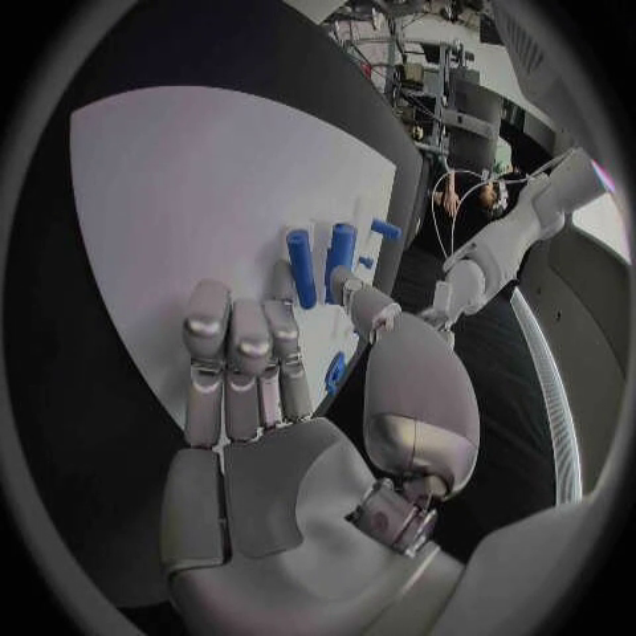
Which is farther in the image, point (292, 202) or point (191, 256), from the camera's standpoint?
point (292, 202)

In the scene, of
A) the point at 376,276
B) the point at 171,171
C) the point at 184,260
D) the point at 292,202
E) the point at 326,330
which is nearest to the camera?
the point at 171,171

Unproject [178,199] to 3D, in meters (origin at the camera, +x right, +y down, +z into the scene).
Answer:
(-0.062, -0.043, 0.061)

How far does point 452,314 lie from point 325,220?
31.6 centimetres

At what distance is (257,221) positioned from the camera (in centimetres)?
10.2

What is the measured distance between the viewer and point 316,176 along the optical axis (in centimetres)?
12.6

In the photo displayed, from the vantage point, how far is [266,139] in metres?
0.08

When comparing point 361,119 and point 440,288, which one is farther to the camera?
point 440,288

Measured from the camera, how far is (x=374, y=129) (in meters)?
0.17

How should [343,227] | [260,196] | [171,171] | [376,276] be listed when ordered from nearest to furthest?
[171,171]
[260,196]
[343,227]
[376,276]

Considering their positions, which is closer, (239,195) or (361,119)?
(239,195)

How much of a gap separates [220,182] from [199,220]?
0.064ft

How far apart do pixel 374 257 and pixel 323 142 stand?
0.23 m

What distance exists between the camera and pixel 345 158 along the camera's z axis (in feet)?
0.47

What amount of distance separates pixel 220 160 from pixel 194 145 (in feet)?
0.05

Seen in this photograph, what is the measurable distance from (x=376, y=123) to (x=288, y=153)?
0.16 meters

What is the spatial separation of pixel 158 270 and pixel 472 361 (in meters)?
1.78

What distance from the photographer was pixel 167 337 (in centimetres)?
7.8

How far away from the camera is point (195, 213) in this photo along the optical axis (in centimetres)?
7.1

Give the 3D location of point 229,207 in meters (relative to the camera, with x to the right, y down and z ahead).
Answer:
(-0.045, -0.048, 0.084)

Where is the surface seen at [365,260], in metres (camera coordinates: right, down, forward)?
(0.071, -0.062, 0.233)

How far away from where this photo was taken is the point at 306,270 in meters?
0.13

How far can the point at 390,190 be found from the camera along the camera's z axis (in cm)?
27.4
